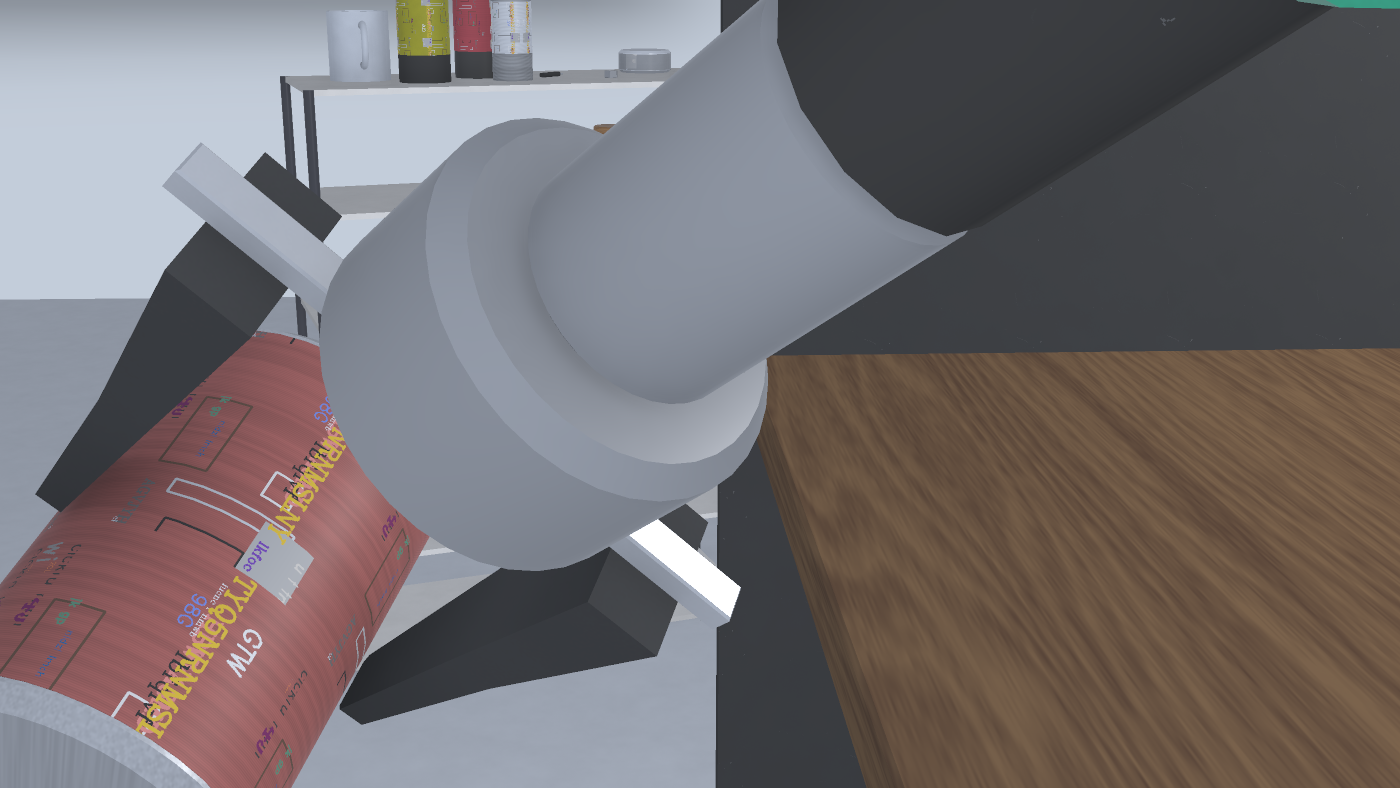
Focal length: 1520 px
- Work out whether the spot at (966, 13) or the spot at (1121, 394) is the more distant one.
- The spot at (1121, 394).
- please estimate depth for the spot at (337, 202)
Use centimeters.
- About 225.7 cm.
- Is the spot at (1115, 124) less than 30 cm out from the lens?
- Yes.
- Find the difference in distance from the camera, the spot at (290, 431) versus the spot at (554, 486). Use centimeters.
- About 10.8 cm.
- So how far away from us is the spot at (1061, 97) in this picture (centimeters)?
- About 17.1 cm.
